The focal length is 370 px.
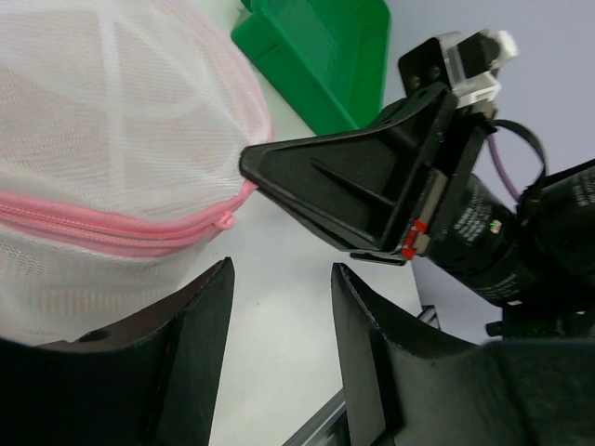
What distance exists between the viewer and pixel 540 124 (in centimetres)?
57.2

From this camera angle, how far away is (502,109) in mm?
602

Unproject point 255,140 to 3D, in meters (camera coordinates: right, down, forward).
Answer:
(-0.020, -0.041, 0.177)

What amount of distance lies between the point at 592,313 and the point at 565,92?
481 mm

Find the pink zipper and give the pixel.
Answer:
(112, 228)

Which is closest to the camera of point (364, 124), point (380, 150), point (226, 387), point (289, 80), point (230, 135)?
point (230, 135)

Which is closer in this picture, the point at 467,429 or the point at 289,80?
the point at 467,429

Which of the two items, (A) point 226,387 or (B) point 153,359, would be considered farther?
(A) point 226,387

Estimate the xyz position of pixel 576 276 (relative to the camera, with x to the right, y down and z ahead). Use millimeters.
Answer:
(159, 29, 203)

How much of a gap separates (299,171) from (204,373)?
0.340 feet

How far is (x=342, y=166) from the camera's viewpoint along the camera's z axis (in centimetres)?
18.5

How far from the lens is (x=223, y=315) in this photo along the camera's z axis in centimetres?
13.0

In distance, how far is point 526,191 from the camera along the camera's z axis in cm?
21.7

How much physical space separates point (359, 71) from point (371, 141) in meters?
0.498

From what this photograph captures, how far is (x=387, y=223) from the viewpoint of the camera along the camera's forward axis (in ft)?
0.592

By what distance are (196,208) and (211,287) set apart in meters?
0.046

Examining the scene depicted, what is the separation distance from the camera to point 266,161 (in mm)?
170

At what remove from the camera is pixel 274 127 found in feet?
1.447
